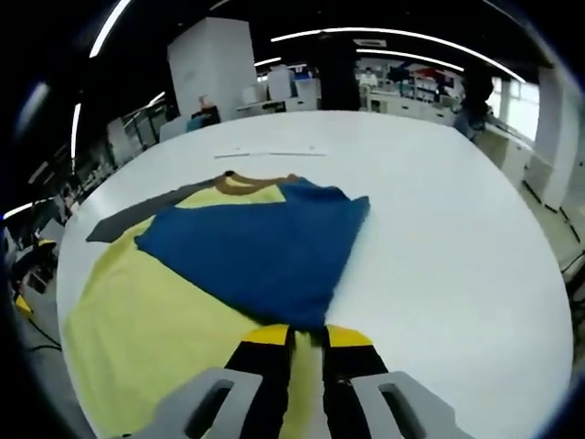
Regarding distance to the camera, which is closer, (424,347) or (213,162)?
(424,347)

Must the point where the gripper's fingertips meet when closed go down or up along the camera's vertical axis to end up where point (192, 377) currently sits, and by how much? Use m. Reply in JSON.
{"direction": "down", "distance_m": 0.047}

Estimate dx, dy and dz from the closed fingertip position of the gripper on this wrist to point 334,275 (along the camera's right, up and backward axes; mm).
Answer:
(12, 25, -8)

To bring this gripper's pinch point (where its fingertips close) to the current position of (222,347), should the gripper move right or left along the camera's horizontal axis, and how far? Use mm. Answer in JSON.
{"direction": "left", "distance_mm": 67}

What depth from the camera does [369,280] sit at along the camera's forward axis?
0.143 m

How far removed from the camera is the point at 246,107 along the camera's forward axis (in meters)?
2.136

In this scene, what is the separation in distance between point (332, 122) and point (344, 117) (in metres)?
0.084

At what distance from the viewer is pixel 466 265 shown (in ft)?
0.428

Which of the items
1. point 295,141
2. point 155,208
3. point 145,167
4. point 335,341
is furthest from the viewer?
point 145,167

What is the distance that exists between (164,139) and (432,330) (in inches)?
81.91

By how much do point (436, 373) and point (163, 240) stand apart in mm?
300

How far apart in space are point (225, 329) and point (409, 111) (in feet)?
7.625

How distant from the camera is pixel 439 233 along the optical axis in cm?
16.3

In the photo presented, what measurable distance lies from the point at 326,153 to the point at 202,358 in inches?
13.67

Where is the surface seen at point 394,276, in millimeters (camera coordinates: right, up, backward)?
(74, -34, -140)

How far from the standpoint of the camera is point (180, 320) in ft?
0.419

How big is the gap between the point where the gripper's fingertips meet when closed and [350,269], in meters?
0.046

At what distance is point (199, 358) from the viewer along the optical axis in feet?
0.345

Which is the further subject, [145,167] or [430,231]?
[145,167]

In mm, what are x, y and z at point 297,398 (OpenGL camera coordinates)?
(-3, -97, -84)

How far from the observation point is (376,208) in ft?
0.664

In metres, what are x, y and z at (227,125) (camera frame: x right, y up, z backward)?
(-0.373, 0.541, -0.805)

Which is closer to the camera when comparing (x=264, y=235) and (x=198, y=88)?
(x=264, y=235)

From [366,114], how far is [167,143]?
127.1cm

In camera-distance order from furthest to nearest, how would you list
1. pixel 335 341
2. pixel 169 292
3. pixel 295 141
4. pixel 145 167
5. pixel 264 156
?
pixel 145 167, pixel 295 141, pixel 264 156, pixel 169 292, pixel 335 341

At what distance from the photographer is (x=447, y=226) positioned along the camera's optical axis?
0.549 ft

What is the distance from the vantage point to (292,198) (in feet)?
0.718
